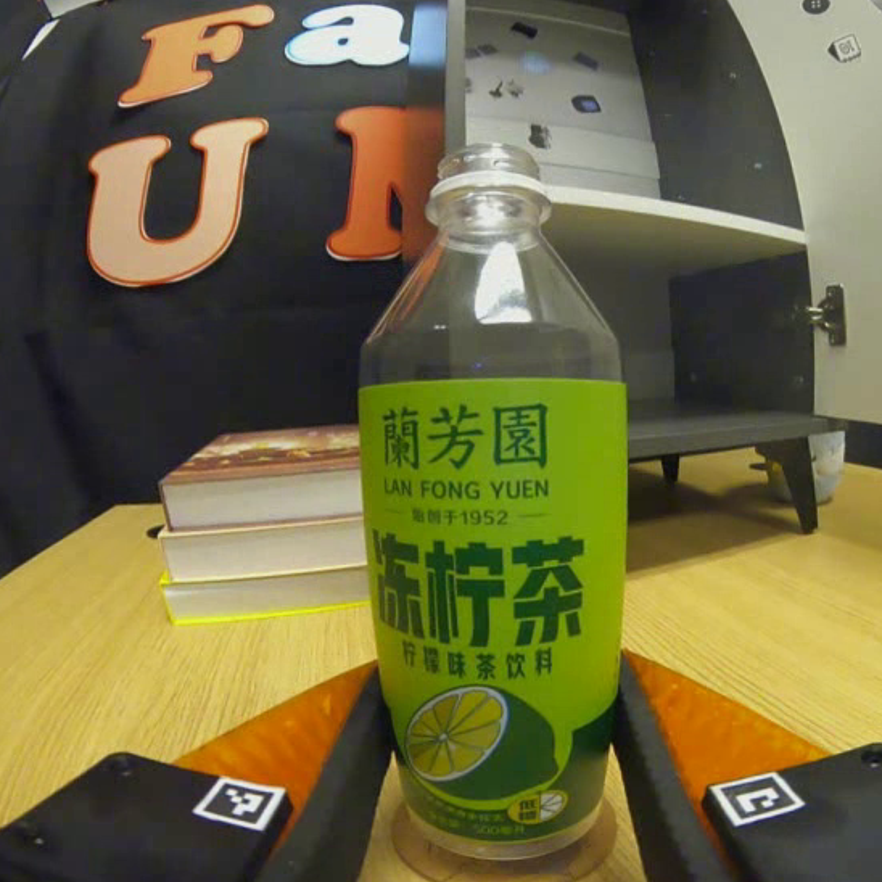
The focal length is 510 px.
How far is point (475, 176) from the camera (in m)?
0.109
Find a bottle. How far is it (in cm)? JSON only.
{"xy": [490, 361], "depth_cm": 9.3}
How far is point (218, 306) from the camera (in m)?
0.677
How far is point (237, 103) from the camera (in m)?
0.616
